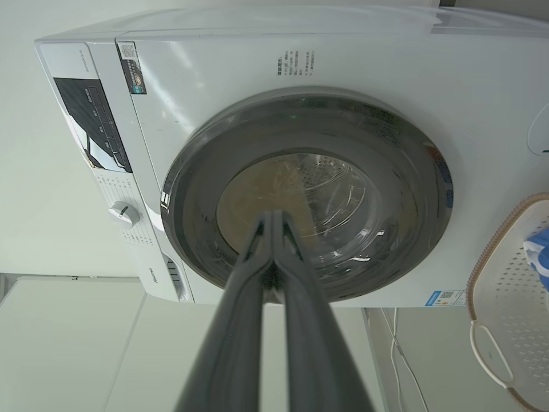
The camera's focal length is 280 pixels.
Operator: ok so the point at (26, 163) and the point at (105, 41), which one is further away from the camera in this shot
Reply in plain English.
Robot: I think the point at (26, 163).
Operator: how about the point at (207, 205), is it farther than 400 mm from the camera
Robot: Yes.
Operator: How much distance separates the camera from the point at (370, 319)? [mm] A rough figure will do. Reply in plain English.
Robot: 1464 mm.
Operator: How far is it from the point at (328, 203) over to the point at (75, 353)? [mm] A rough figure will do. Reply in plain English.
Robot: ~1255 mm
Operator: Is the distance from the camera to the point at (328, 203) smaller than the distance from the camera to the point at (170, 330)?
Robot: Yes.
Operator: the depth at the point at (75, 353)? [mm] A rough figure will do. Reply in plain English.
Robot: That's 1130 mm.
